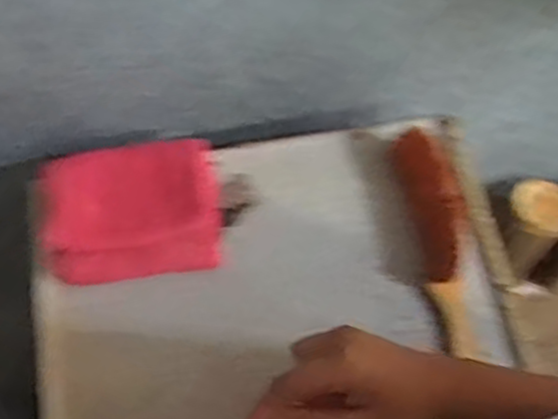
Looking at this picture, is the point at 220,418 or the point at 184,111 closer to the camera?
the point at 220,418

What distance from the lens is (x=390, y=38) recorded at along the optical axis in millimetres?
678

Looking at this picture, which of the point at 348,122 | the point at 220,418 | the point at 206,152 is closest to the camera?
the point at 220,418

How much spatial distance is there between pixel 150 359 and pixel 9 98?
24.9 cm

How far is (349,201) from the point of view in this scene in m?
0.680

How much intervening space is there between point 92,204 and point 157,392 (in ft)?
0.540

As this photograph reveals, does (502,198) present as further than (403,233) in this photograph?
Yes

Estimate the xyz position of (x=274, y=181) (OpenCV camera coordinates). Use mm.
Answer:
(-4, -25, 693)

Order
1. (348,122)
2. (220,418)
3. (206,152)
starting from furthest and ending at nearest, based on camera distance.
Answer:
(348,122), (206,152), (220,418)

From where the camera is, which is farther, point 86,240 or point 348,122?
point 348,122

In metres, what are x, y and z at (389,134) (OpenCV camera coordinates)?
(0.101, -0.068, 0.701)

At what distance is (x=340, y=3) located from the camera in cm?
62.5

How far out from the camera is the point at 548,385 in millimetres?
476

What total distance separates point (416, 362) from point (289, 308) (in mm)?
193

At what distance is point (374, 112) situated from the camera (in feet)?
2.530

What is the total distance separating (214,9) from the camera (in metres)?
0.604

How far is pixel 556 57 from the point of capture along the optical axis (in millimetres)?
754

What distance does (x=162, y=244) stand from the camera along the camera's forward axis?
63.4cm

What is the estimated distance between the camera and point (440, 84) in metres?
0.757

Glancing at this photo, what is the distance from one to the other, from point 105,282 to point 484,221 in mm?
328

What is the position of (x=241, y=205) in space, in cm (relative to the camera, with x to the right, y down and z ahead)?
(-3.3, -0.3, 68.4)

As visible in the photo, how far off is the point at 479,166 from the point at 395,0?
1.153 feet

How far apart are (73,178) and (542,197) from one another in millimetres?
586
